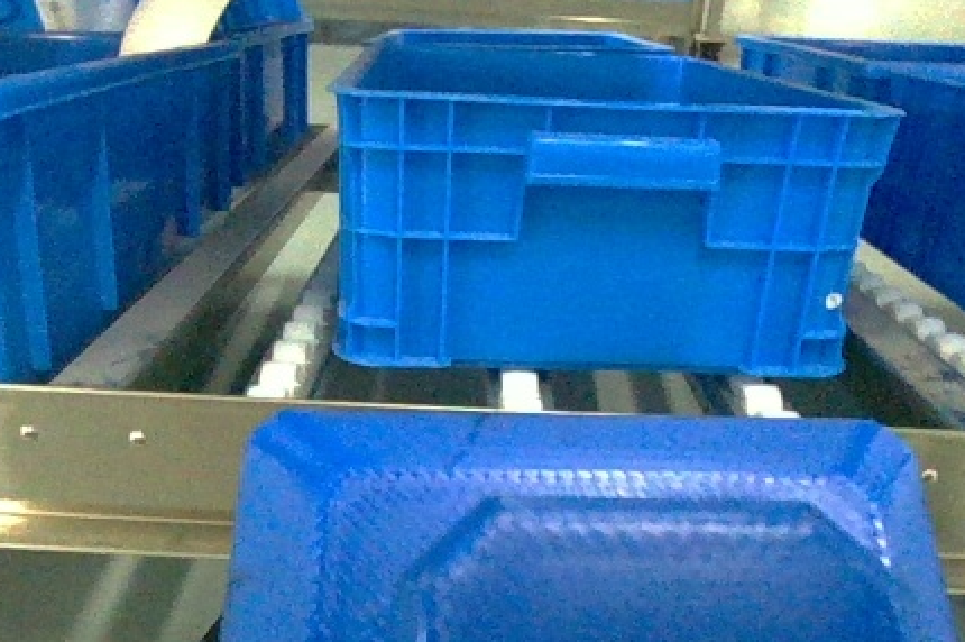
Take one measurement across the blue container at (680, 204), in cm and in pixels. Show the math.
True size ≈ 28.4 cm
Edges: (342, 197), (864, 208)
Size in pixels = sqrt((864 - 342)^2 + (208 - 197)^2) = 522 px
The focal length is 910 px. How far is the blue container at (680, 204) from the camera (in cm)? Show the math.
Distance from the camera = focal length * true size / size in pixels = 910 * 28.4 / 522 = 49.5 cm
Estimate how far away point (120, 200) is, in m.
0.577
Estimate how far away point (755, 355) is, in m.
0.526
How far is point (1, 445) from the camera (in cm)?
45.2
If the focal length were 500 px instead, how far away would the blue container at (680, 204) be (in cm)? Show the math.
Distance from the camera = focal length * true size / size in pixels = 500 * 28.4 / 522 = 27.2 cm
